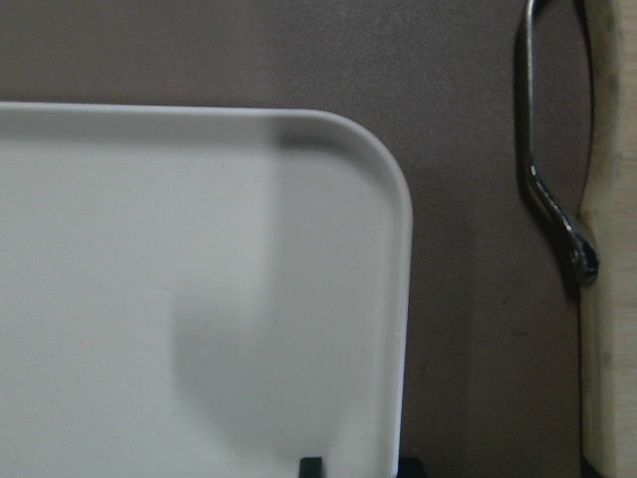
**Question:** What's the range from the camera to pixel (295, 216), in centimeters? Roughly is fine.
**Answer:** Roughly 16 cm.

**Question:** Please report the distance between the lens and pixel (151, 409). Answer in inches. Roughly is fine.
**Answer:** Roughly 6 in.

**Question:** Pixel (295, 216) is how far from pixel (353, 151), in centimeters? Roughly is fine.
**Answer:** Roughly 3 cm.

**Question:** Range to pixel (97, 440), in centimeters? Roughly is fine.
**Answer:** Roughly 16 cm.

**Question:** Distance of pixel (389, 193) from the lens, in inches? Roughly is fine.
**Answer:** Roughly 6 in.

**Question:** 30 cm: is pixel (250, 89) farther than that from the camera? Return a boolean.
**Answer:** False

